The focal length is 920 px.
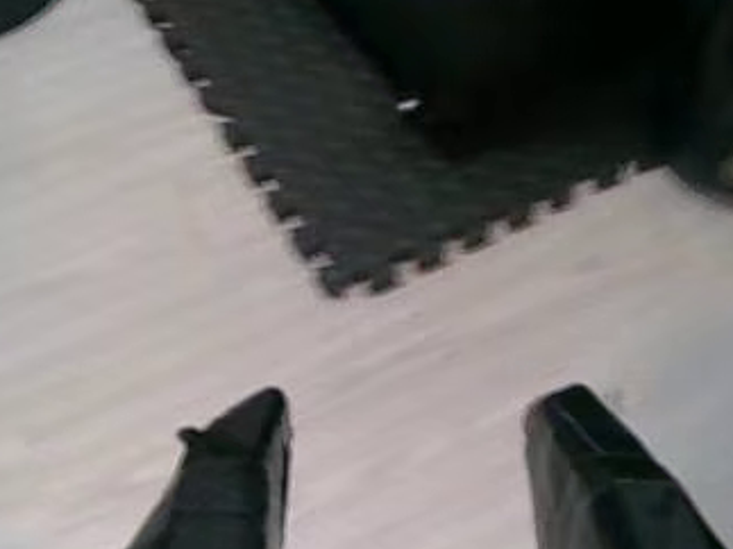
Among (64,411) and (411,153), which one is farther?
(411,153)

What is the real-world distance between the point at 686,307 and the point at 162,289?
0.508 metres

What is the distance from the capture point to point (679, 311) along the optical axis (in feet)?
2.967

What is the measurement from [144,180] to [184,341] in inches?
7.84

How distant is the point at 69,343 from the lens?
844mm

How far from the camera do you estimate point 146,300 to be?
0.874m

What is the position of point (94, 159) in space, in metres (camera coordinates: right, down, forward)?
(-0.289, -0.121, 0.965)

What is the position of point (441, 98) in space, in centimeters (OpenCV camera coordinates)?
(7.3, -17.3, 92.5)

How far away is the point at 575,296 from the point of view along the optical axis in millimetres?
906

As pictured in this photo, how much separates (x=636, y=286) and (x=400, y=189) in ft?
0.828

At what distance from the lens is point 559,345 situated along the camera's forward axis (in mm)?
877

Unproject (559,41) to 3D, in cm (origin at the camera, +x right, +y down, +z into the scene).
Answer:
(18.5, -22.4, 91.2)

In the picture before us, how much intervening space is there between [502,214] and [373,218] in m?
0.130

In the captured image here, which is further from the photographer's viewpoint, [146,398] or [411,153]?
[411,153]

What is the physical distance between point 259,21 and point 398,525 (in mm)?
612

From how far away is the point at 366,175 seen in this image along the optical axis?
95.7cm

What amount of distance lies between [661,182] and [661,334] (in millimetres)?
185

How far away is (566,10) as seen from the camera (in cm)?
88.1

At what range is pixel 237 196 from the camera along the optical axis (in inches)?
37.45

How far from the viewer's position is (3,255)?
0.890m
